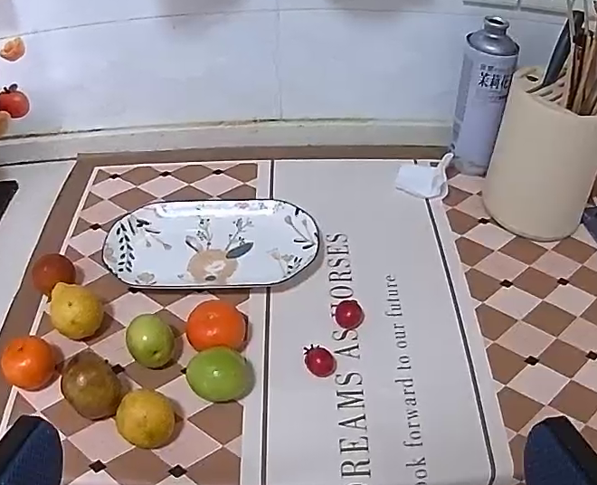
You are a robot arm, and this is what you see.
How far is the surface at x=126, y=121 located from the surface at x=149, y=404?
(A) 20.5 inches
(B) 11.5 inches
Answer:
A
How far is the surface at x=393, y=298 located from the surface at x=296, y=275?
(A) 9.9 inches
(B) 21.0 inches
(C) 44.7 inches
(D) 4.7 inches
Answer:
D
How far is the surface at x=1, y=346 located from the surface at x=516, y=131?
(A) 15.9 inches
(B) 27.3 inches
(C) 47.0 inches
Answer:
B
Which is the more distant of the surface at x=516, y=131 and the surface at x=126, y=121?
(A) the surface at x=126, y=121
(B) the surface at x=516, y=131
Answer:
A
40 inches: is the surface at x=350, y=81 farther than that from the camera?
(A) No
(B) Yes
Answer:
A
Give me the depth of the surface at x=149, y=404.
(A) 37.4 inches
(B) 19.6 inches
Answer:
B
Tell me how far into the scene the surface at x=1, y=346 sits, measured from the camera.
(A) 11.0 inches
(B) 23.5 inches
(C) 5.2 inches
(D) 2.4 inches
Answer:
B
